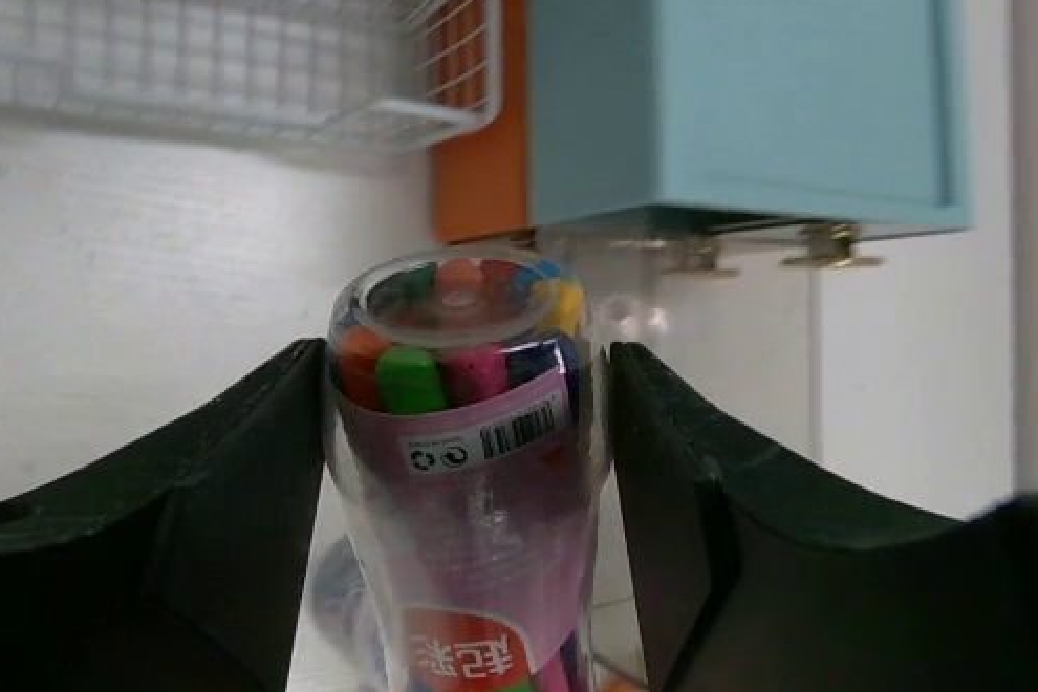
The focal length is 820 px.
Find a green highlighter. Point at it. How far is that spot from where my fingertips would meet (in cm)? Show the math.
Where the fingertips would meet: pixel (466, 359), depth ≈ 14.9 cm
Green highlighter: pixel (405, 372), depth ≈ 12.0 cm
Forward = object depth - fingertip depth = 12.0 - 14.9 = -2.9 cm
Right of the fingertips ≈ -0.8 cm
Down from the fingertips ≈ -0.1 cm
Total distance = √(forward² + right² + down²) = √((-2.9)² + (-0.8)² + (-0.1)²) = 3.0 cm
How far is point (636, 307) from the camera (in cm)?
41.9
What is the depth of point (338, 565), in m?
0.329
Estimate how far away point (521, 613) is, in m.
0.138
